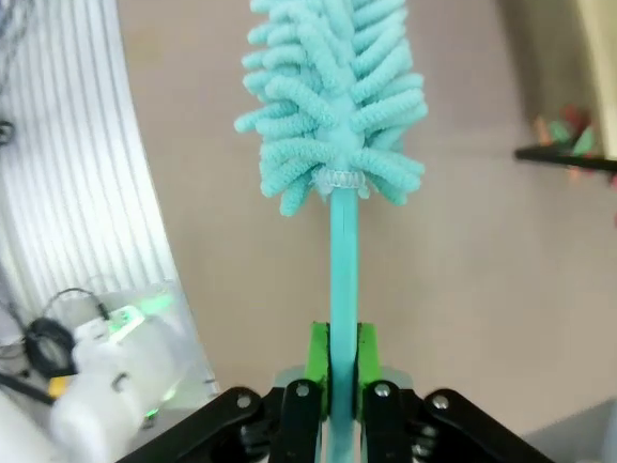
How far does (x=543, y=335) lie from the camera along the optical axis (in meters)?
0.41

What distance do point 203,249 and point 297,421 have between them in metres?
0.35

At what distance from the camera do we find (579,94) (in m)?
0.34

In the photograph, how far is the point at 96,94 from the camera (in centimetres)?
52.1

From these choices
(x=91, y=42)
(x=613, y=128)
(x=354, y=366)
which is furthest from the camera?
(x=91, y=42)

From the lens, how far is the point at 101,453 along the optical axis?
1.143 feet

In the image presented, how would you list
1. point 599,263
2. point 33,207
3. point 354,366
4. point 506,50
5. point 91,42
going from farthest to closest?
point 33,207 > point 91,42 > point 599,263 > point 506,50 > point 354,366

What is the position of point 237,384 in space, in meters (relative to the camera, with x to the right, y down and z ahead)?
(-0.089, 0.191, 0.455)

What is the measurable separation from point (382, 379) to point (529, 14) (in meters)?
0.42

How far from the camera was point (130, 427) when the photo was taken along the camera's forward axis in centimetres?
42.7

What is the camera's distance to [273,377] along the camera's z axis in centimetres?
44.9

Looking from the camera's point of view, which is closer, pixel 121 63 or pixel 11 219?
pixel 121 63

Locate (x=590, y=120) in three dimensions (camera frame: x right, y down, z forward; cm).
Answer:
(32.4, -12.9, 34.8)

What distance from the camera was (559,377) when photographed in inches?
16.79

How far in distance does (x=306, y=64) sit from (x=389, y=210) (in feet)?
0.93

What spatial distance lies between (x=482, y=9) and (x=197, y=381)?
2.220 feet

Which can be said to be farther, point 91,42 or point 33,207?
point 33,207

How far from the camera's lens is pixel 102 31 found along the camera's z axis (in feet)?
1.63

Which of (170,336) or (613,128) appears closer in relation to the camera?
(613,128)

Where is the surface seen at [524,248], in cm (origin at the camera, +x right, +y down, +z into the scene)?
(24.4, 1.9, 39.0)

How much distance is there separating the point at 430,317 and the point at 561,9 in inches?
15.54

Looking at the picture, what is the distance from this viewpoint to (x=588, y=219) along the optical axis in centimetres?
37.6

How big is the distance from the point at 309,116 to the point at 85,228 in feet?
1.93
